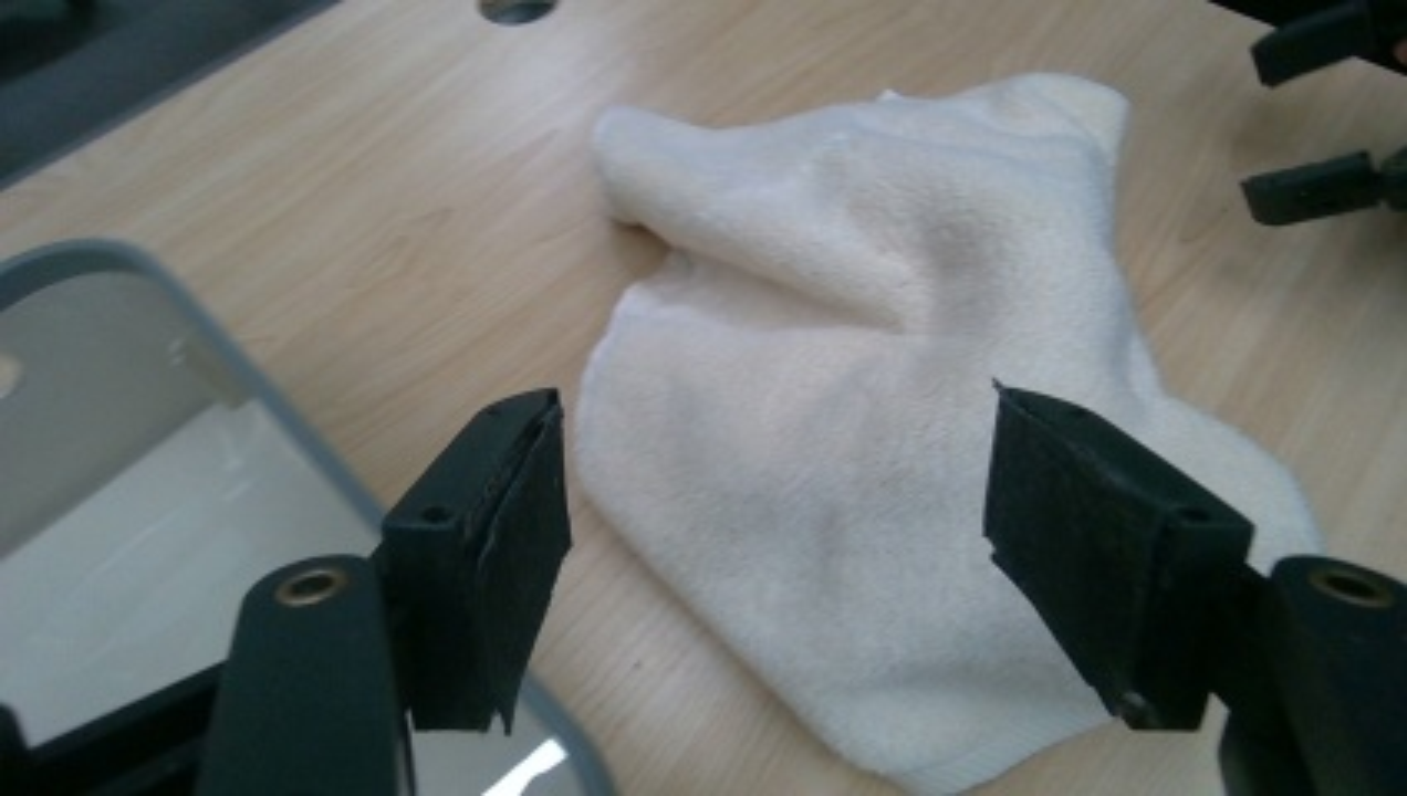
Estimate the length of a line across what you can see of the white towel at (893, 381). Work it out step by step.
Physical span ≈ 24.4 cm
Endpoints: (777, 124), (1054, 737)
Apparent span = sqrt((1054 - 777)^2 + (737 - 124)^2) = 673 px
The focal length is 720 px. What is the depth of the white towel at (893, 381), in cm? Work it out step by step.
Depth = focal length * physical span / apparent span = 720 * 24.4 / 673 = 26.1 cm
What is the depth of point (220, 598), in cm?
26.0
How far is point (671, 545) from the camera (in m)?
0.252
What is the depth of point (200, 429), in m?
0.284
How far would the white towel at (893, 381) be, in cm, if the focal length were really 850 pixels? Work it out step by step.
Depth = focal length * physical span / apparent span = 850 * 24.4 / 673 = 30.8 cm
